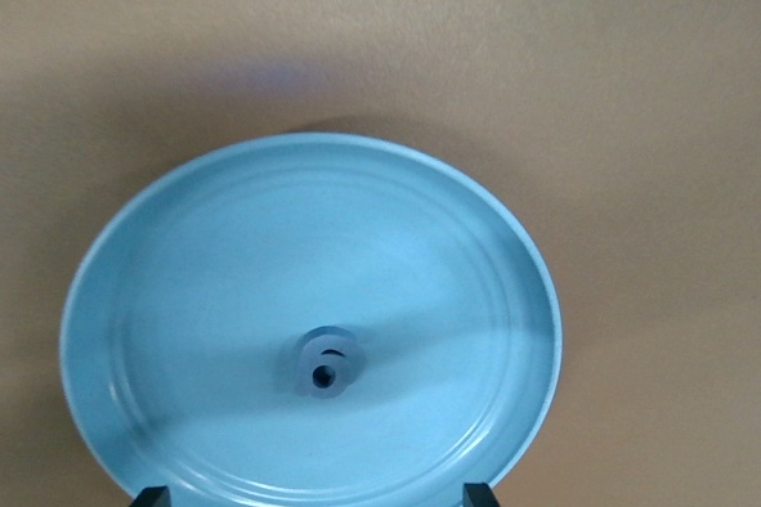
**Question:** How far does the hand need to go straight ahead to be even with the blue plate located at (x=276, y=238)?
**Answer:** around 3.7 cm

**Question:** Move the end effector until it points at the blue plate located at (x=276, y=238) — how far in each direction, sideways and vertical?
**Answer:** 1.8 cm to the left and 8.4 cm up

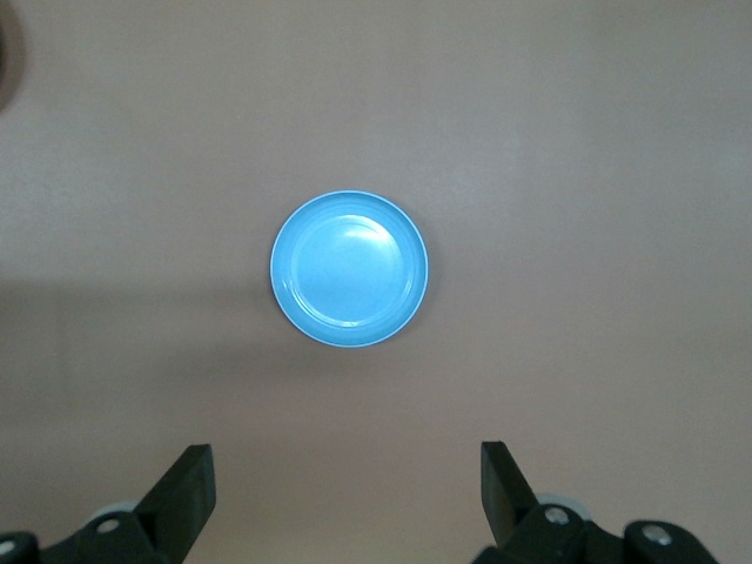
**Question:** How far does the hand need to go straight ahead to be even with the blue plate located at (x=348, y=253)?
**Answer:** around 42.9 cm

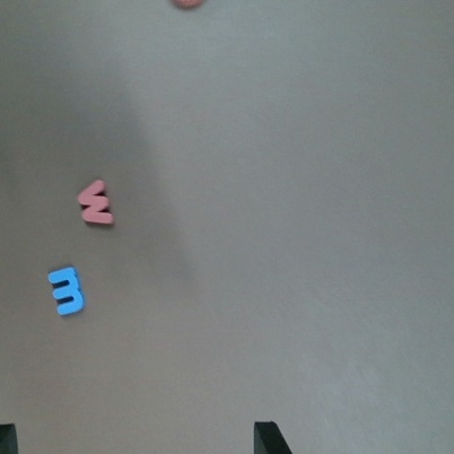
**Question:** How far does the hand need to go straight ahead to be even with the pink zigzag letter located at (x=96, y=203)?
**Answer:** around 20.6 cm

